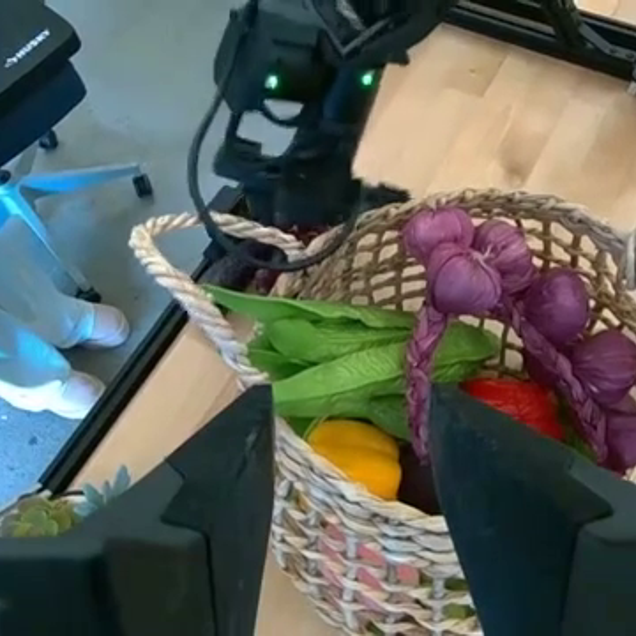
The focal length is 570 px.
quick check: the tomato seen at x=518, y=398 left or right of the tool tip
Right.
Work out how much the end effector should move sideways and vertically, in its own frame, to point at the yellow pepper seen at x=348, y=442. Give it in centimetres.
Right: 3.0 centimetres and down: 19.4 centimetres.
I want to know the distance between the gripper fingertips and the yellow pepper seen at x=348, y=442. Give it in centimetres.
34.6 centimetres.
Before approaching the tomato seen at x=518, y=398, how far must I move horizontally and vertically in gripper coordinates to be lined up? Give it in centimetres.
Right: 16.7 centimetres and down: 16.6 centimetres.
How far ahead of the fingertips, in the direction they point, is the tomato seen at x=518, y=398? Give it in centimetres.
30.6 centimetres.
